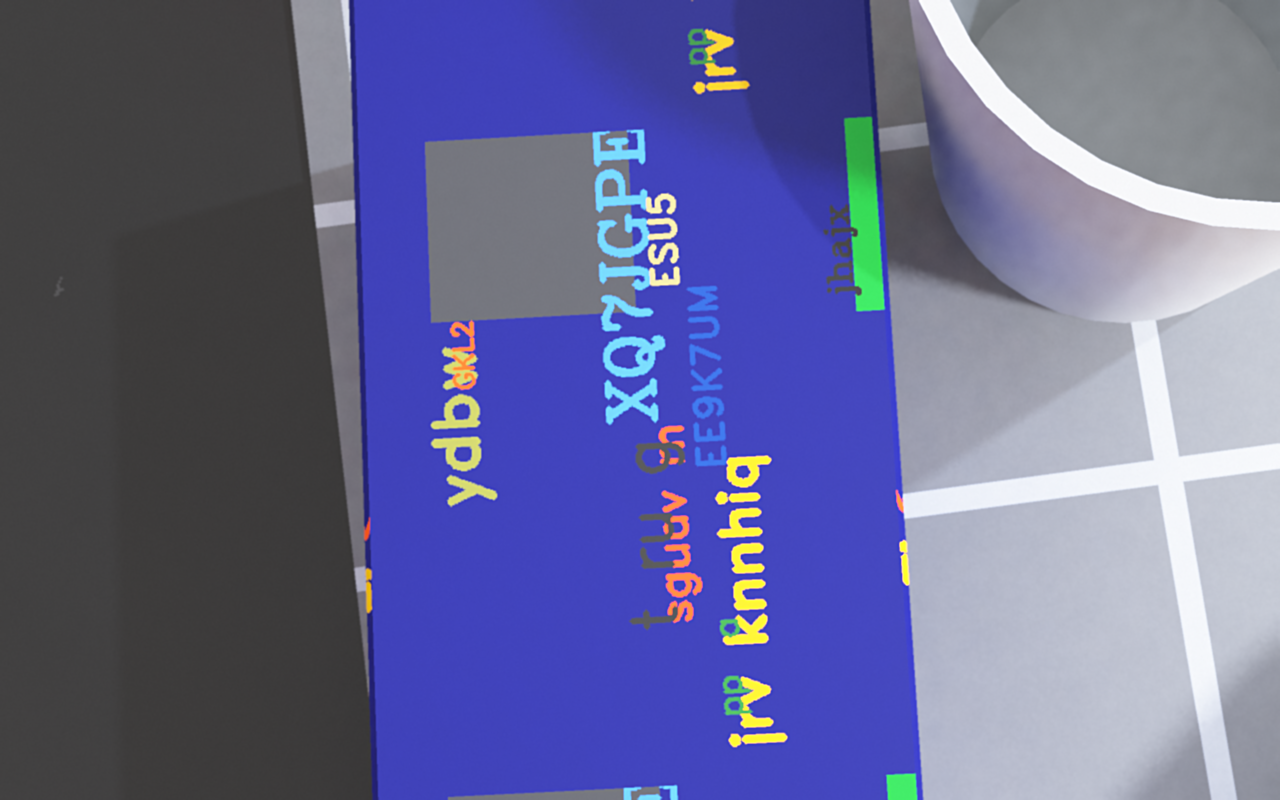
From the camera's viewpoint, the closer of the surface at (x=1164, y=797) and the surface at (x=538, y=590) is the surface at (x=538, y=590).
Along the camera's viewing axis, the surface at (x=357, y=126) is 322 mm out.
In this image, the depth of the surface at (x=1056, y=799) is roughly 380 mm.
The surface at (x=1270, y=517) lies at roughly 386 mm from the camera.
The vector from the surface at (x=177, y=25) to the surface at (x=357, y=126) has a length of 97 mm.
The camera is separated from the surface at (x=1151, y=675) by 382 mm.
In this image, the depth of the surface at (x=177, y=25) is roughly 408 mm.
